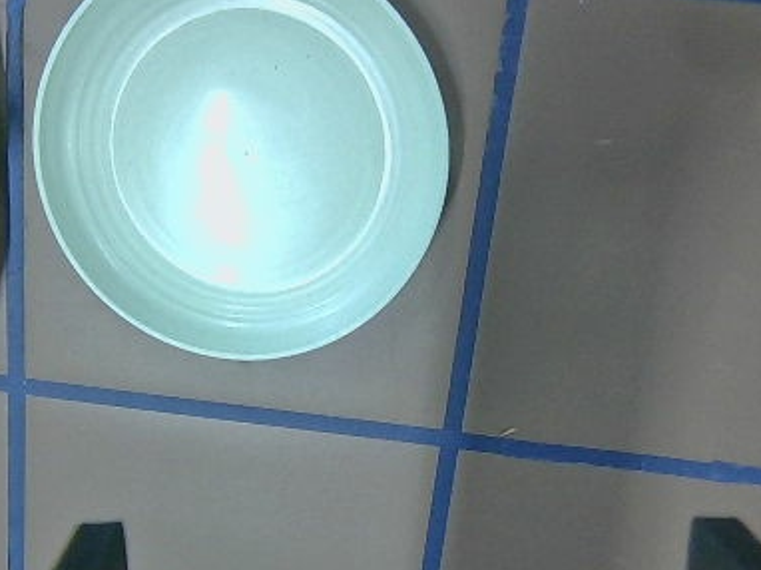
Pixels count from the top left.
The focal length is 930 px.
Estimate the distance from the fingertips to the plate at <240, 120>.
Approximately 32.2 cm.

